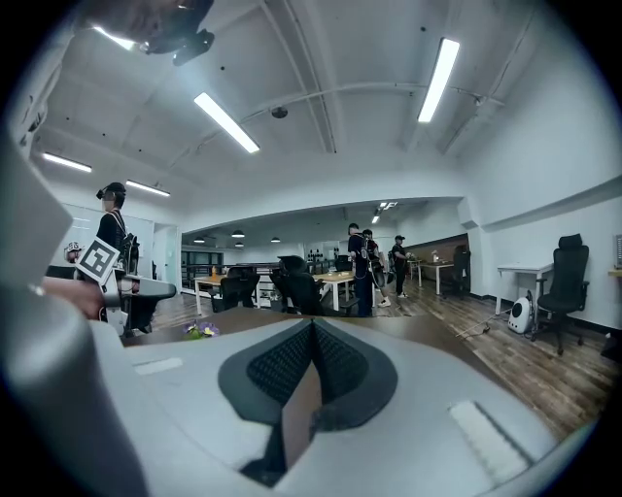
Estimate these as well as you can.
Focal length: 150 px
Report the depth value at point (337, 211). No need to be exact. That's 4.43 meters.
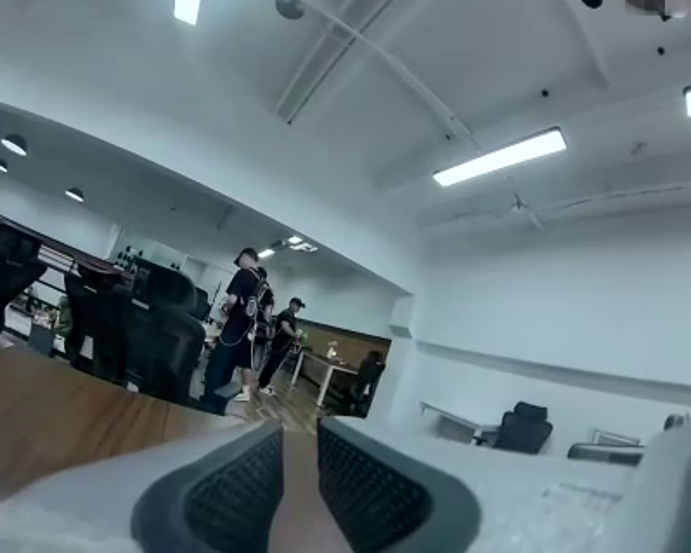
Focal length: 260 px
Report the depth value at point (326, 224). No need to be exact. That's 2.97 meters.
